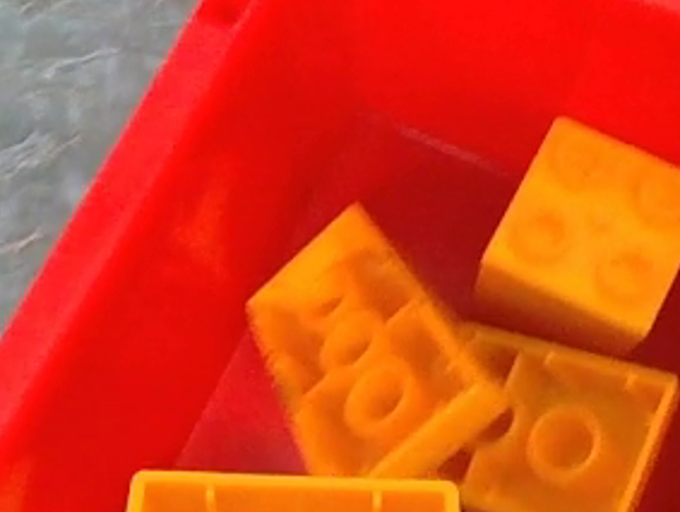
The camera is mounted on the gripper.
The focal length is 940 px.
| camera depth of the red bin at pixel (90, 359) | 14.2cm. |
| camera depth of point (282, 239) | 20.5cm. |
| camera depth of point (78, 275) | 13.5cm. |
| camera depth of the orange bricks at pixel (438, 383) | 16.1cm. |
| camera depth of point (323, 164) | 21.0cm. |
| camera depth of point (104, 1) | 24.0cm. |
